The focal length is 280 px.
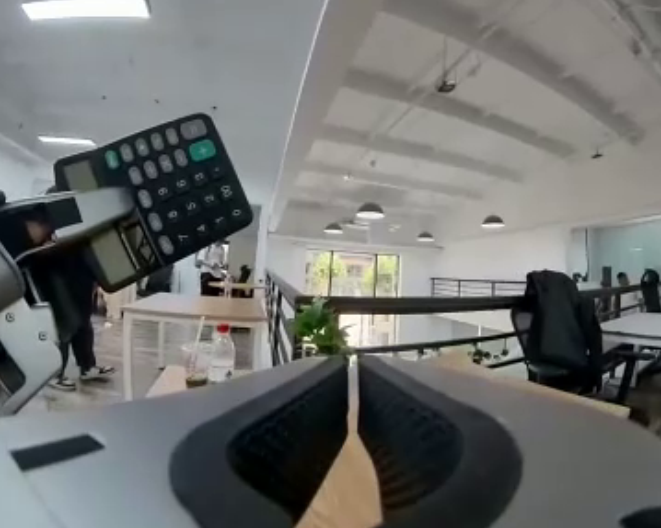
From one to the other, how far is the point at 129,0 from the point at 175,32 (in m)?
1.64

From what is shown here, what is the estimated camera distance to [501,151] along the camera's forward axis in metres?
5.02

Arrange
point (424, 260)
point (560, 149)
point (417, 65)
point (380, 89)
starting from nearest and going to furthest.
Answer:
point (417, 65) < point (380, 89) < point (560, 149) < point (424, 260)

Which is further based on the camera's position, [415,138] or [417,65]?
[415,138]

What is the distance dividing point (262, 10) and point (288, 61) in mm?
866

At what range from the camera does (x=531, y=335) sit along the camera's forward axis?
1.41 meters

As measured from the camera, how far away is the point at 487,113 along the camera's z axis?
3814 mm

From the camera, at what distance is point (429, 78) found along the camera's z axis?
3.18m

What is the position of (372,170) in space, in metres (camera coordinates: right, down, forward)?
(0.986, -2.184, 6.205)

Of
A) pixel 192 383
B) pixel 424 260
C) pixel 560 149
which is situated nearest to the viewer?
pixel 192 383

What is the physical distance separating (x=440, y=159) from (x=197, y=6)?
16.773 ft

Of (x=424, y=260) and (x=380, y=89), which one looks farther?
(x=424, y=260)

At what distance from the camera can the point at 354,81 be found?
336.4cm

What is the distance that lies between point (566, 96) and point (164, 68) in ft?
18.90

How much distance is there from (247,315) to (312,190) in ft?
18.23

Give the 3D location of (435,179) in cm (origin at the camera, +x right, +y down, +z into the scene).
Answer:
(271.2, -214.5, 665.8)

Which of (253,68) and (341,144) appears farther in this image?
(341,144)

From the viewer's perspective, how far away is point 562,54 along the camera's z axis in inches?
81.40

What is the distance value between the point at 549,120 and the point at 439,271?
5.34 m

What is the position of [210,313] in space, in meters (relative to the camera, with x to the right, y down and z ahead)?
(-0.865, 0.374, 1.969)

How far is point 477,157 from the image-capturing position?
5.45 m

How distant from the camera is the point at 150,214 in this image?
0.700ft

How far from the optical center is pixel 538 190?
18.020ft
